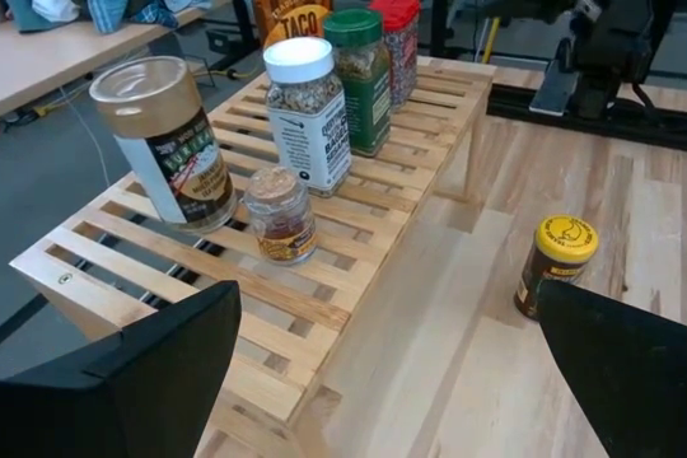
Is the breadth of the tan-lidded jar at column 145, row 90 smaller than 0.1 m?
a. No b. Yes

b

The yellow-lidded jar at column 566, row 239 — depth?
a. 0.35 m b. 0.77 m

a

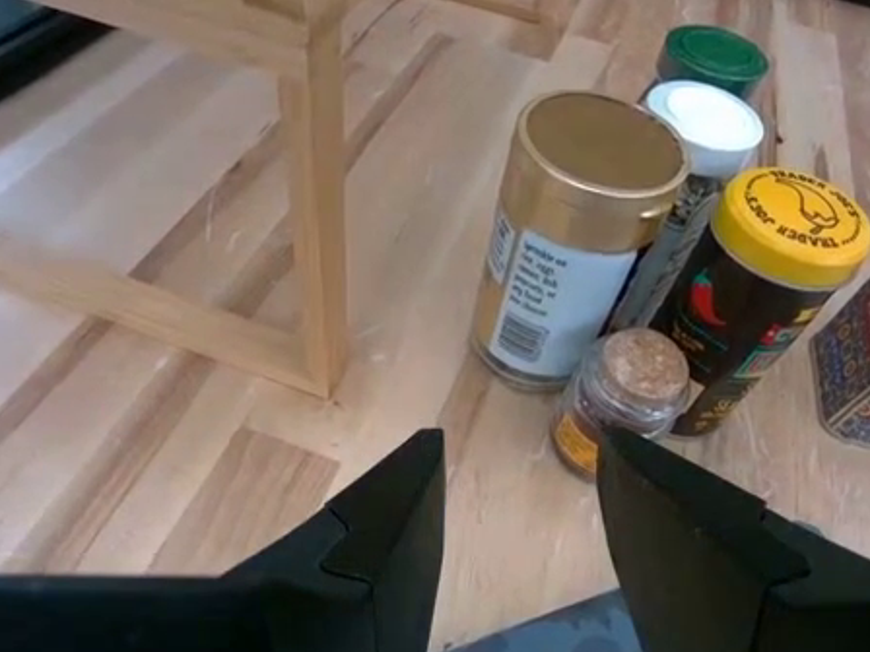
Is the breadth of the cork stopper at column 643, row 358 smaller than 0.02 m?
a. No b. Yes

a

The cork stopper at column 643, row 358 — depth?
a. 0.48 m b. 0.23 m

b

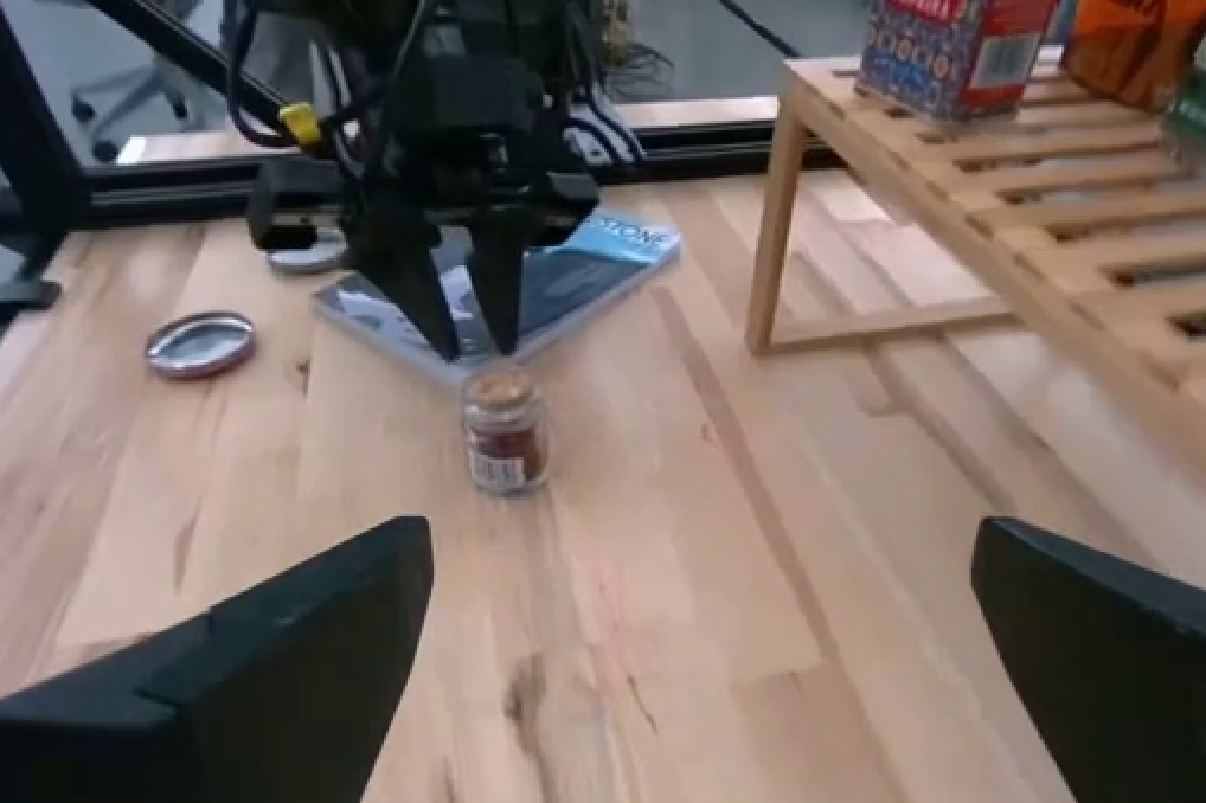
The tan-lidded jar at column 501, row 399 — depth?
a. 0.69 m b. 0.35 m

b

